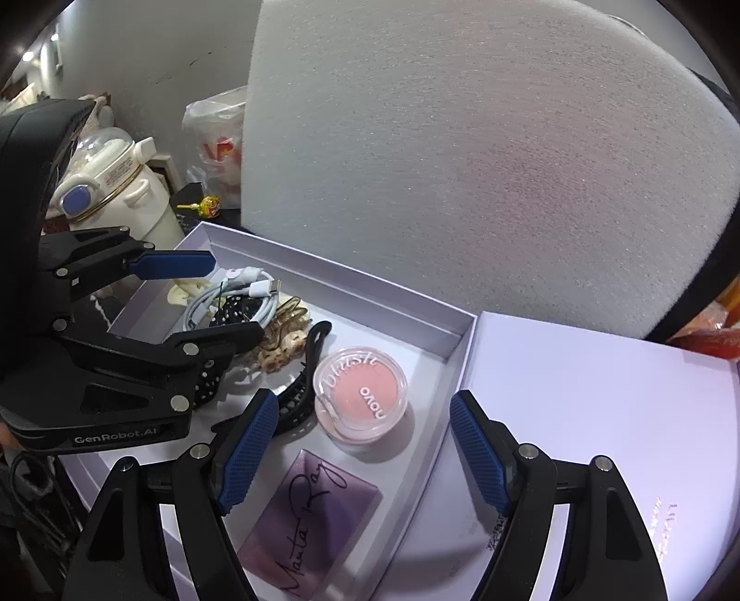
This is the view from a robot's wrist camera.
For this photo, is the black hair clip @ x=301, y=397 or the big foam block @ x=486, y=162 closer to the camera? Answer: big foam block
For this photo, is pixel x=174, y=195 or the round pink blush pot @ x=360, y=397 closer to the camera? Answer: round pink blush pot @ x=360, y=397
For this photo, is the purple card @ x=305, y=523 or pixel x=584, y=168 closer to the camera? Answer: pixel x=584, y=168
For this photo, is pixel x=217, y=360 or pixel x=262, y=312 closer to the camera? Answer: pixel x=217, y=360
